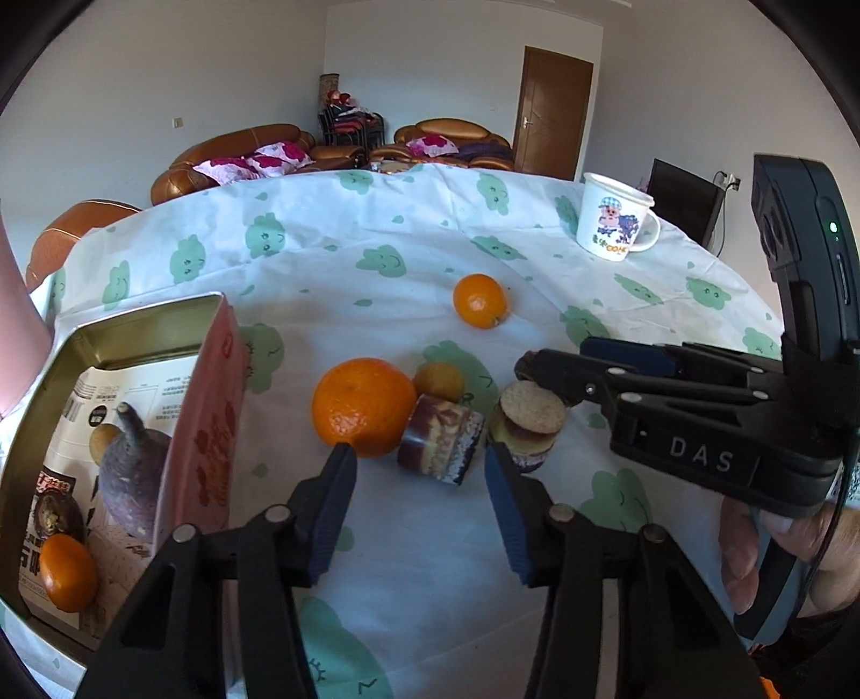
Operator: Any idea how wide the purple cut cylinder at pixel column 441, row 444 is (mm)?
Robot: 27 millimetres
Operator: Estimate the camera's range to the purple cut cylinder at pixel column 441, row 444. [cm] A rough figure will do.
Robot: 12 centimetres
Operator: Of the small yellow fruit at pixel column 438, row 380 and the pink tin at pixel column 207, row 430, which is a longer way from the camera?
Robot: the small yellow fruit
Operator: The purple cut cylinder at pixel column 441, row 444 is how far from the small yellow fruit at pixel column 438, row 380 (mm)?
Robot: 43 millimetres
